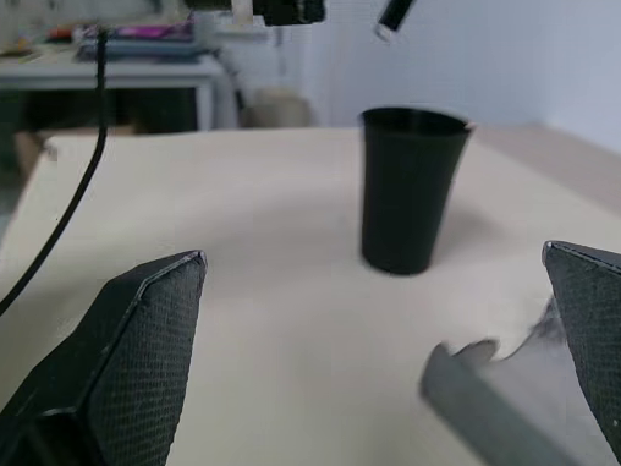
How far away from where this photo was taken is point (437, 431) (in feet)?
0.802

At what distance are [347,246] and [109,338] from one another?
1.142 feet

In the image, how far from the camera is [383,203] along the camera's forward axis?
0.345 meters

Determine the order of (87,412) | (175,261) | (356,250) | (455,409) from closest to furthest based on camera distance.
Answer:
(87,412)
(175,261)
(455,409)
(356,250)

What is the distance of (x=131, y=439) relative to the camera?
2.61 inches

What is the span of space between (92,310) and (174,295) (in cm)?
1.7

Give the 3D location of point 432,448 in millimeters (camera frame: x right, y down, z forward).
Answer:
(60, 107, 235)

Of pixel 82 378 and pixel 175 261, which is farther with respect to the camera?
pixel 175 261

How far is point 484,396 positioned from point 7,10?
28.7cm

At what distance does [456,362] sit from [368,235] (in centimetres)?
13.9

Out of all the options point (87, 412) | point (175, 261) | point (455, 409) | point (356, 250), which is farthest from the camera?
point (356, 250)

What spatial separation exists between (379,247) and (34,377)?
0.314 meters

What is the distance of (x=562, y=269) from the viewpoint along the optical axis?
0.307 feet

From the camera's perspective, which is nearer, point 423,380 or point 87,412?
point 87,412

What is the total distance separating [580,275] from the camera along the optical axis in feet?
0.285

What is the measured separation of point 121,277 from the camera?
0.257 ft

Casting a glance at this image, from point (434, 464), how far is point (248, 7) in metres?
0.247

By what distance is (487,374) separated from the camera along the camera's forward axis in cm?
27.9

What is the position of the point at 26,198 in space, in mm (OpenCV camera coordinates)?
(-257, -31, 441)

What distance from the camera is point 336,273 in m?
0.373

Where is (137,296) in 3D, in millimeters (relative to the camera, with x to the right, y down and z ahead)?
(-26, 9, 72)

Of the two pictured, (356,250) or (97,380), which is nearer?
(97,380)

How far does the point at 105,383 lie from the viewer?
61 millimetres
